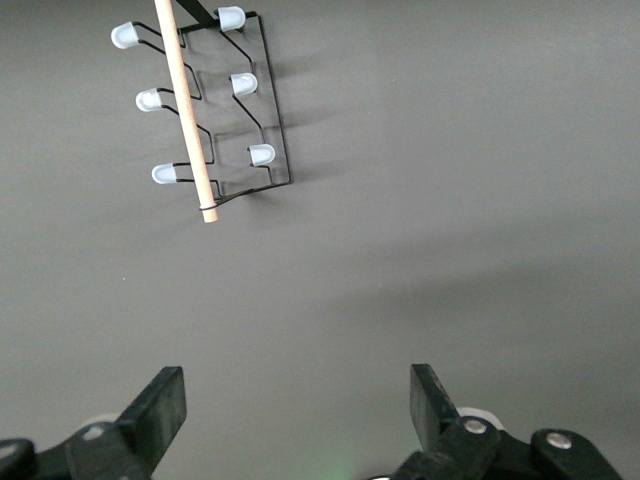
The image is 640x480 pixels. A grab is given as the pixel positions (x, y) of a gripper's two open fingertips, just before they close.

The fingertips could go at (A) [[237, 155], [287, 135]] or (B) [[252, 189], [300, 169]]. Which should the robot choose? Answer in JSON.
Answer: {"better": "A", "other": "misses"}

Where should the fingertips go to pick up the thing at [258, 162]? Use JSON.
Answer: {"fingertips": [[264, 136], [266, 175]]}

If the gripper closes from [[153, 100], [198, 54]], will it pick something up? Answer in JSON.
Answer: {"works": false, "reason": "finger_hits_object"}

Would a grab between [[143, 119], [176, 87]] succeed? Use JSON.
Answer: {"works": true}

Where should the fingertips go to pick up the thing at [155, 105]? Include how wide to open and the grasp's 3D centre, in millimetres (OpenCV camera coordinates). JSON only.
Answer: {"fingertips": [[156, 124], [166, 82]], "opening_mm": 45, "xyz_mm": [-172, -150, 411]}

